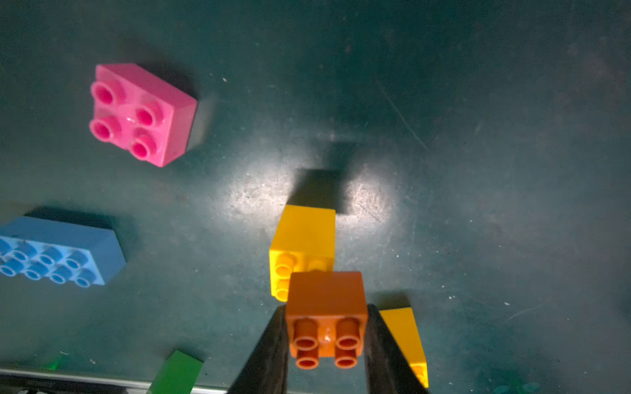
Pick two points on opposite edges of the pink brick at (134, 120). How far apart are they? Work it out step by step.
Actual span: about 3.7 cm
Edges: (121, 148), (156, 76)
Span in pixels = sqrt((156 - 121)^2 + (148 - 76)^2) = 80 px
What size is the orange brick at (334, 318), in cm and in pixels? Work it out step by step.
Actual span: about 3.0 cm
Edges: (286, 320), (367, 318)
Span in pixels = sqrt((367 - 286)^2 + (320 - 318)^2) = 81 px
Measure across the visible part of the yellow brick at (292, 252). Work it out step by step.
Actual span: about 3.1 cm
Edges: (269, 252), (334, 254)
Span in pixels = sqrt((334 - 269)^2 + (254 - 252)^2) = 65 px
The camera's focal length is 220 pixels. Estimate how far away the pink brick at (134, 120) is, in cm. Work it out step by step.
Depth = focal length * actual span / span in pixels = 220 * 3.7 / 80 = 10.2 cm
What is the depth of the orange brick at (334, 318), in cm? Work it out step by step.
Depth = focal length * actual span / span in pixels = 220 * 3.0 / 81 = 8.1 cm
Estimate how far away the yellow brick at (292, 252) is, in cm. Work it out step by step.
Depth = focal length * actual span / span in pixels = 220 * 3.1 / 65 = 10.5 cm
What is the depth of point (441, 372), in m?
0.223
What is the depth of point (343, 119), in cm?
11.5
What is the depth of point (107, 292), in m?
0.195
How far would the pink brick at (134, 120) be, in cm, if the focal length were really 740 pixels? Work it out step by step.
Depth = focal length * actual span / span in pixels = 740 * 3.7 / 80 = 34.2 cm
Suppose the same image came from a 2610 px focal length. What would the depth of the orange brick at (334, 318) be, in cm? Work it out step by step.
Depth = focal length * actual span / span in pixels = 2610 * 3.0 / 81 = 96.7 cm
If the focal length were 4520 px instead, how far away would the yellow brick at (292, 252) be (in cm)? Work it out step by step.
Depth = focal length * actual span / span in pixels = 4520 * 3.1 / 65 = 215.6 cm
